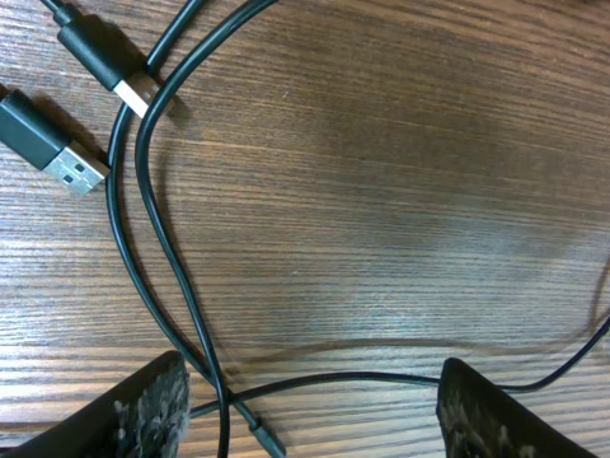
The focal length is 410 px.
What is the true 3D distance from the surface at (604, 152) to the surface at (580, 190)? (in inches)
0.7 inches
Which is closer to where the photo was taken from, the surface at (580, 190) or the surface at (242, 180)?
the surface at (242, 180)
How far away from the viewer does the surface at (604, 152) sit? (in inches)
6.9 inches
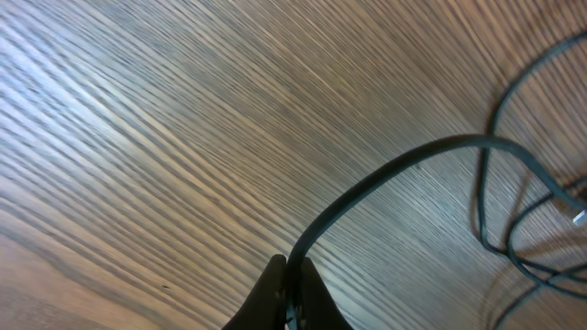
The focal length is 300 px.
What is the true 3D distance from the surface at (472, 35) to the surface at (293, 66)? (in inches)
3.2 inches
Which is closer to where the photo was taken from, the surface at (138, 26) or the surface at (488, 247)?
the surface at (138, 26)
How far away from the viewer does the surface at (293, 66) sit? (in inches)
5.1 inches
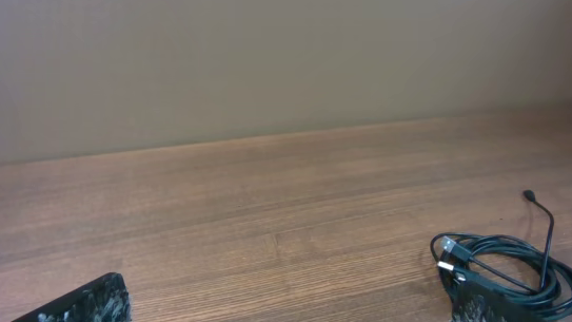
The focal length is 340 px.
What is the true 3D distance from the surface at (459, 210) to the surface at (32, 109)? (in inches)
25.4 inches
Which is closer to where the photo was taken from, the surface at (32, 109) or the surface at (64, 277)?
the surface at (64, 277)
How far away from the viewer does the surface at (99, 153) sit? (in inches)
23.8 inches
